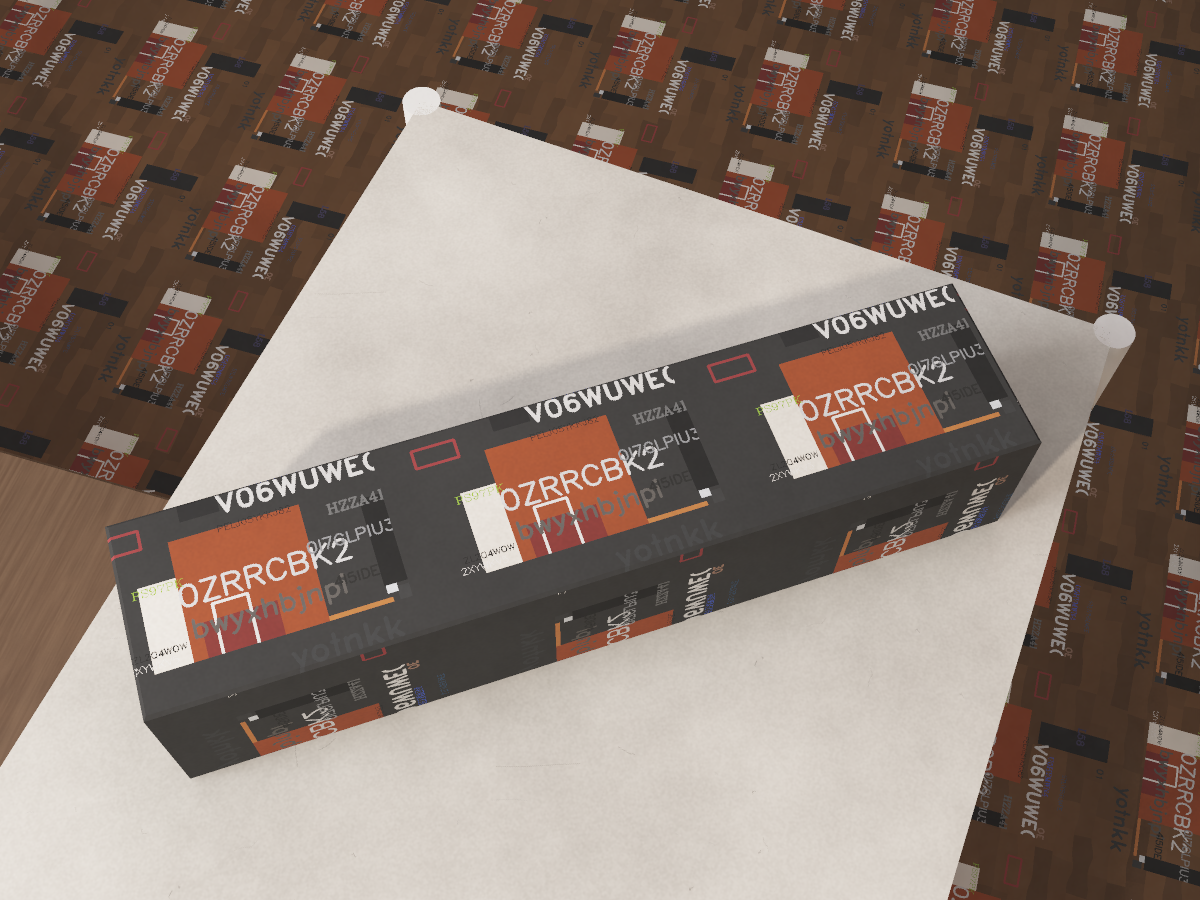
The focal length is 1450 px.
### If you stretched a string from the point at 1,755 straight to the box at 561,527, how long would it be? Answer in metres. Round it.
approximately 0.55 m

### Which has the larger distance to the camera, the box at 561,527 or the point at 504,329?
the point at 504,329

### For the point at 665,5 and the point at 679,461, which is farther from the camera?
the point at 665,5

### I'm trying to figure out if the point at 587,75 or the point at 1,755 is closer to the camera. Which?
the point at 1,755

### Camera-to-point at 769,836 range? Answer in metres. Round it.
approximately 0.31 m

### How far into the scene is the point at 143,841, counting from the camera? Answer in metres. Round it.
approximately 0.31 m

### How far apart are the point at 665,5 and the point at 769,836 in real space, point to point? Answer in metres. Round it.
approximately 1.72 m

